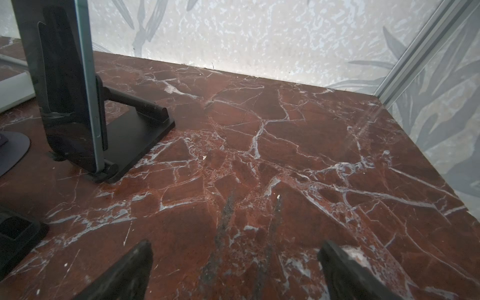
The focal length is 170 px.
> Where would the black stand at 134,132 land, bottom or top, once the image is given a quarter-turn clockwise?
top
> If I rotate the picture 90 degrees clockwise, is the gripper below or above the phone at 54,22?
below
> When the gripper slides sideways to push the phone at 54,22, which side of the gripper leads, right or left, from the camera's view?
left
> Which half of the photo would a careless crop have to discard to lose the part of the black stand at 134,132, right or left?
left
